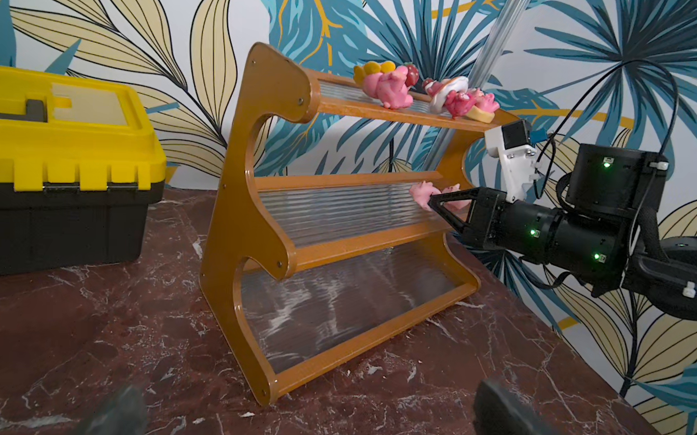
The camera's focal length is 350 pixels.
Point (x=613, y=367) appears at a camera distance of 0.726 m.
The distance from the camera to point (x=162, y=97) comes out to 0.534 m.
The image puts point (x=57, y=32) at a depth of 0.414 m.
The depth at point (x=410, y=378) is 0.502 m.
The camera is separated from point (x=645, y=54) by 0.674 m.
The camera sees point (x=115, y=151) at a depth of 0.344 m.
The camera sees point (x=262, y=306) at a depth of 0.481 m.
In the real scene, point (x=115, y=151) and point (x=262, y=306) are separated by 0.262 m, point to point.
